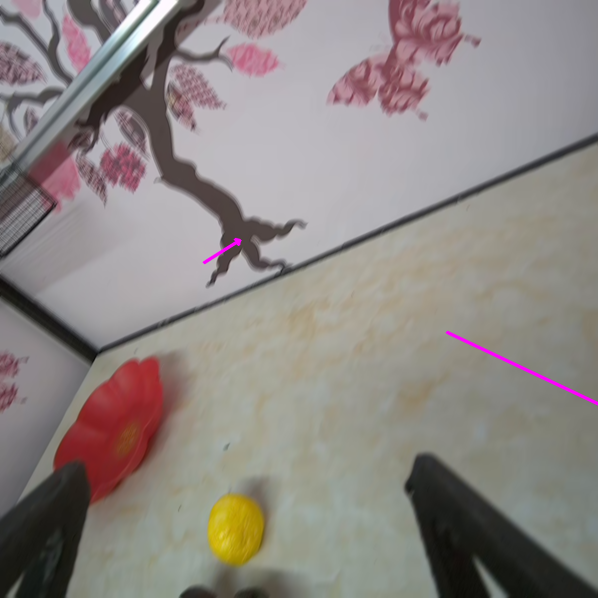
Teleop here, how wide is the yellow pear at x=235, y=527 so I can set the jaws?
5.7 cm
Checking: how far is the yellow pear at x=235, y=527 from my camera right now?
32.7 cm
